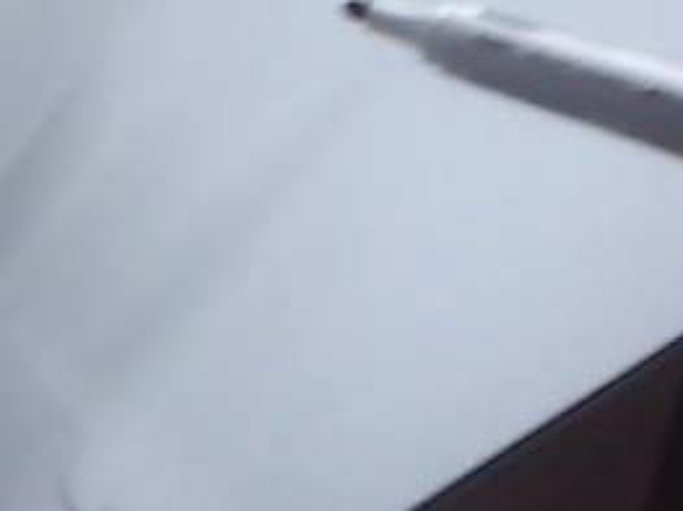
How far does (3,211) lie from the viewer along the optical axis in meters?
0.304

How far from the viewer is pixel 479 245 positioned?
45.9 cm

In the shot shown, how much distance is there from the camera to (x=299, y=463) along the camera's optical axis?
46.4 centimetres

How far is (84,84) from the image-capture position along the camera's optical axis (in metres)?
0.298

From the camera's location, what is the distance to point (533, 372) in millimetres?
550

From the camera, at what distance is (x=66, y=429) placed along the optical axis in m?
0.368

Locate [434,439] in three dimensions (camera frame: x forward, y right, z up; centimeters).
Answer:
(52.3, 4.0, -7.9)

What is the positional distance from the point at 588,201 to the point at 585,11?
0.101 metres

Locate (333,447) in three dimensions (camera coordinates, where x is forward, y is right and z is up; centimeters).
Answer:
(47.4, -0.3, -7.5)

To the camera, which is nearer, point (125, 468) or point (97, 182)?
point (97, 182)

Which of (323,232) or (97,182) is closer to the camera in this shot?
(97,182)

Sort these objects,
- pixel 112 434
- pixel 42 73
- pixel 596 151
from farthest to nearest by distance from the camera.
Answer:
pixel 596 151 > pixel 112 434 > pixel 42 73

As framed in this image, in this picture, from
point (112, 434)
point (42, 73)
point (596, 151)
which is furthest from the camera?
point (596, 151)

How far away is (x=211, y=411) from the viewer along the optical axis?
410mm

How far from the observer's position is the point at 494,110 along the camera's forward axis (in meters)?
0.416

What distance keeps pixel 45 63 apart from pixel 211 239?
0.304 ft

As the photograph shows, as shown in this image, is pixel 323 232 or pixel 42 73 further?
pixel 323 232

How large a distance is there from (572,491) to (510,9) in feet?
3.104

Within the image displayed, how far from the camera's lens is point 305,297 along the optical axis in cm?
40.8

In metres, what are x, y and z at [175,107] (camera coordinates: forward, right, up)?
(0.321, -0.046, 0.041)

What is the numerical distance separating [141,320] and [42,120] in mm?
87

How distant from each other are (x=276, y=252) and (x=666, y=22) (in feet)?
0.611

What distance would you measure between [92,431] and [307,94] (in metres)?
0.127
